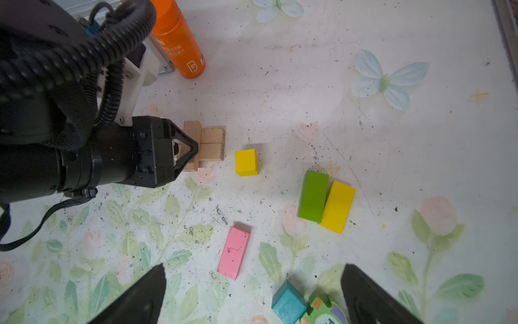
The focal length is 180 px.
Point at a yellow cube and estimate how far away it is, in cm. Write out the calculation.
Position in the image: (247, 165)
Opposite edges: (245, 150), (247, 175)
Apparent span = sqrt((247 - 245)**2 + (175 - 150)**2) = 25 px
Real span ~ 3.5 cm
Depth = focal length * real span / apparent span = 180 * 3.5 / 25 = 25.2 cm
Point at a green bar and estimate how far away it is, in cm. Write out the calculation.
Position in the image: (312, 205)
Opposite edges: (301, 194), (325, 199)
Apparent span = sqrt((325 - 301)**2 + (199 - 194)**2) = 25 px
Real span ~ 3.1 cm
Depth = focal length * real span / apparent span = 180 * 3.1 / 25 = 22.3 cm
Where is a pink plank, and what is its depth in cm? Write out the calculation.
Position in the image: (236, 243)
Opposite edges: (223, 250), (243, 256)
Apparent span = sqrt((243 - 223)**2 + (256 - 250)**2) = 21 px
Real span ~ 2.9 cm
Depth = focal length * real span / apparent span = 180 * 2.9 / 21 = 24.9 cm
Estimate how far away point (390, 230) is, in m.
0.240
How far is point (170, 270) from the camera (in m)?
0.274
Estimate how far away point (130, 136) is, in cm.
17.7
